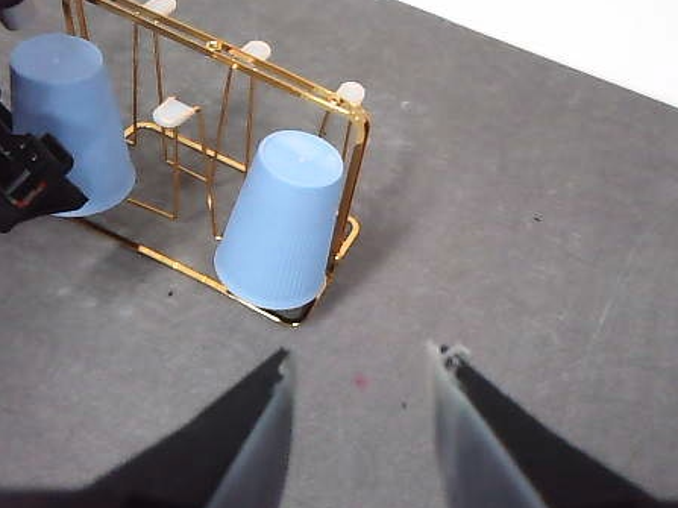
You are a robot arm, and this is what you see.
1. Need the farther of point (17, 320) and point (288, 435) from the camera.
Point (17, 320).
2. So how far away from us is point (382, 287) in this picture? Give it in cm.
56.2 cm.
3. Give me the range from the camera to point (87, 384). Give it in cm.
46.8 cm.
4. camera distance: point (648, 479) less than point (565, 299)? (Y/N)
Y.
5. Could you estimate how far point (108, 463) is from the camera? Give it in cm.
43.9 cm.
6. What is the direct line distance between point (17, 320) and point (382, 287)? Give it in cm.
26.8 cm.
